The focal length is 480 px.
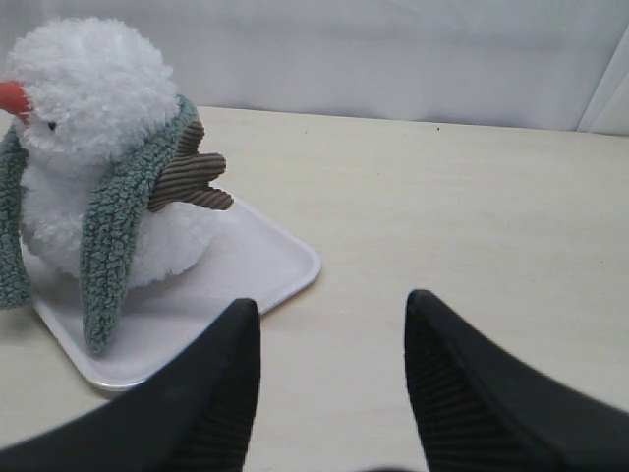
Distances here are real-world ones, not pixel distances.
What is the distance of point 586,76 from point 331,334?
54.8 cm

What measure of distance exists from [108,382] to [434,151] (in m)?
0.468

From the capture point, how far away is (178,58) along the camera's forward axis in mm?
684

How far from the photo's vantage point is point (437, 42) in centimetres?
64.9

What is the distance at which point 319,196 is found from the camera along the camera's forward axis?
517 millimetres

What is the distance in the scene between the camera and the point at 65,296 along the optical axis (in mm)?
369

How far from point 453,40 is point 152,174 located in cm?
49.2

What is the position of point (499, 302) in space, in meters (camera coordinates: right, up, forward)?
(0.152, -0.070, 0.397)

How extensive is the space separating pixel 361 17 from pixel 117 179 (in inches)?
17.82

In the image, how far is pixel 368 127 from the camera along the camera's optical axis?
2.231 ft

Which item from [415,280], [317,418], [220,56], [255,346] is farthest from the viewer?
[220,56]

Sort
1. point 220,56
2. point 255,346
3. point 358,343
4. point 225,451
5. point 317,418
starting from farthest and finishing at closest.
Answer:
point 220,56 → point 358,343 → point 317,418 → point 255,346 → point 225,451

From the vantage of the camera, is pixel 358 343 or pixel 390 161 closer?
pixel 358 343

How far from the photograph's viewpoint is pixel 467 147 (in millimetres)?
644

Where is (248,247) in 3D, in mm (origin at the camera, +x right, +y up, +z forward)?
(-59, -27, 434)

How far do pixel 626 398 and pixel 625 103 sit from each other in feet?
1.636

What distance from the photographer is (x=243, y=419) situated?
3.91 inches

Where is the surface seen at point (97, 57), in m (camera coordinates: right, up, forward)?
(-0.129, 0.095, 0.292)

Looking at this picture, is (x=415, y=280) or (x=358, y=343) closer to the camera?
(x=358, y=343)

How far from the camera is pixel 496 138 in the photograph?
67.4 cm

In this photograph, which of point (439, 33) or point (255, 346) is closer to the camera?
point (255, 346)

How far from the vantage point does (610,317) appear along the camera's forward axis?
0.391 m

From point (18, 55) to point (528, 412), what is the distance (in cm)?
33.0
